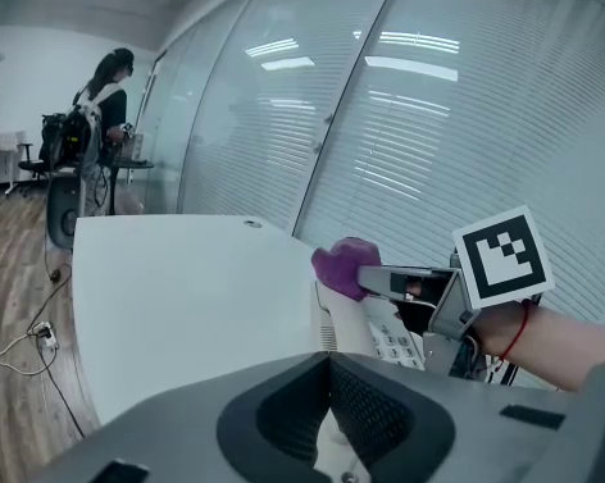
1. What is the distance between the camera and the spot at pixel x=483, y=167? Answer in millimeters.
It's 368 mm away.
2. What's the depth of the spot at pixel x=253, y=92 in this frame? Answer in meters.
It's about 0.826 m away.
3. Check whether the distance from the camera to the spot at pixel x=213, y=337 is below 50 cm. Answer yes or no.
Yes
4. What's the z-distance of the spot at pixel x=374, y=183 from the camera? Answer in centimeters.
55.3 cm from the camera.
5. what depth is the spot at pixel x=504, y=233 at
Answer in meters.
It's roughly 0.093 m from the lens.
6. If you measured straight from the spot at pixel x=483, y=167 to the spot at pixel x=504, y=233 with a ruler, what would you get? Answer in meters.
I get 0.472 m.
